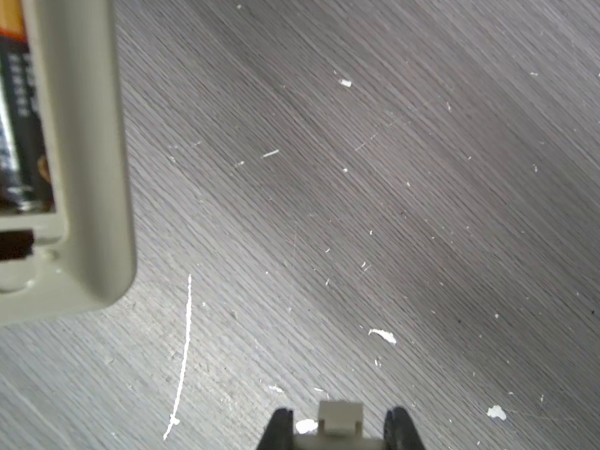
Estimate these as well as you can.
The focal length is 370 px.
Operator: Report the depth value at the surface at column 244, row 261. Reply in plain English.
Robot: The surface at column 244, row 261 sits about 20.8 centimetres away.
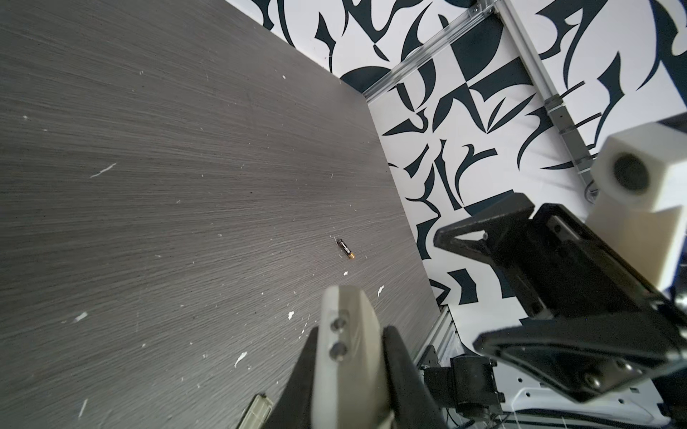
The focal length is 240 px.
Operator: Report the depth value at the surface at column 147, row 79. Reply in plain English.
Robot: The surface at column 147, row 79 sits about 27.5 centimetres away.
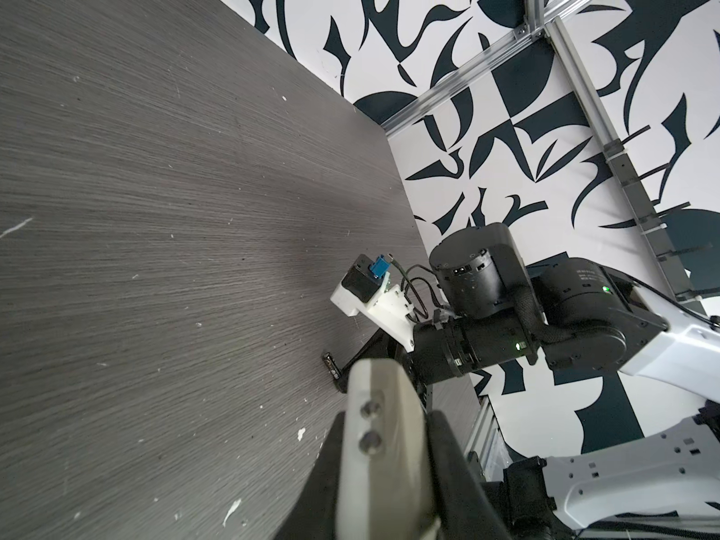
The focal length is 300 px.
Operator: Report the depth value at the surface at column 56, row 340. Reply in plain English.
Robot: The surface at column 56, row 340 sits about 18.9 centimetres away.
